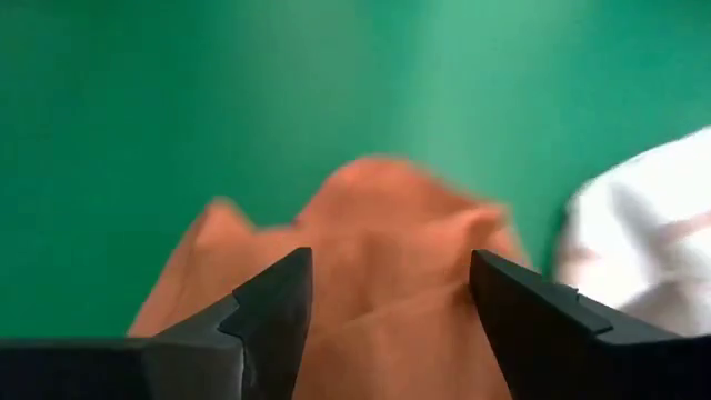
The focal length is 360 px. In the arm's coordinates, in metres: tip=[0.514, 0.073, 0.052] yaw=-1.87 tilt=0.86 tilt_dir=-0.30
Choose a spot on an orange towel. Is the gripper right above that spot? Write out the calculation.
Orange towel: pixel (378, 250)
Going straight down, the gripper lands at: (395, 264)
Gap right in the picture ≈ -0.006 m
Gap up in the picture ≈ 0.005 m
Picture right, in the arm's axes = (cos(yaw), sin(yaw)) = (cos(-1.87), sin(-1.87)) = (-0.295, -0.956)
Picture up, in the arm's axes = (-sin(yaw), cos(yaw)) = (0.956, -0.295)
Move = gap right × picture right + gap up × picture up = -0.006 × (-0.295, -0.956) + 0.005 × (0.956, -0.295) = (0.007, 0.004) m
Goal = tip + move = (0.514, 0.073) + (0.007, 0.004) = (0.521, 0.077) m
Distance to move = √(0.007² + 0.004²) = 0.008 m
Lined up (within 0.02 m)? 0.008 < 0.02, so yes
